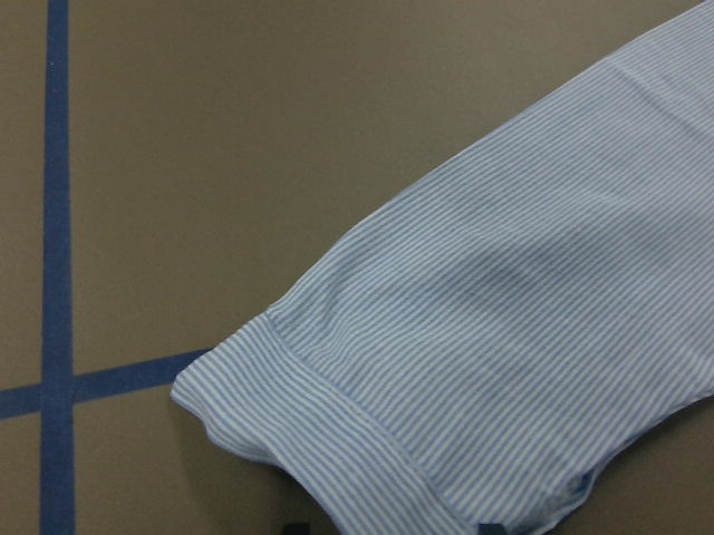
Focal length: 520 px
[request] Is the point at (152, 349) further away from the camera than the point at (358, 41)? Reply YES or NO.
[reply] NO
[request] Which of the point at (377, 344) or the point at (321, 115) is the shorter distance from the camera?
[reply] The point at (377, 344)
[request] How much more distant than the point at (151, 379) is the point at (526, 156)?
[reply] Around 7.2 centimeters
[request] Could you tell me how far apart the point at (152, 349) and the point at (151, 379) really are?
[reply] Around 1.1 centimeters
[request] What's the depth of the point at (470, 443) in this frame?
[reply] Around 17.1 centimeters
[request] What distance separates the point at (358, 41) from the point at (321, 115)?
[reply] Around 6.0 centimeters
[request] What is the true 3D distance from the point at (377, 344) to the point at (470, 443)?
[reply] Around 4.6 centimeters
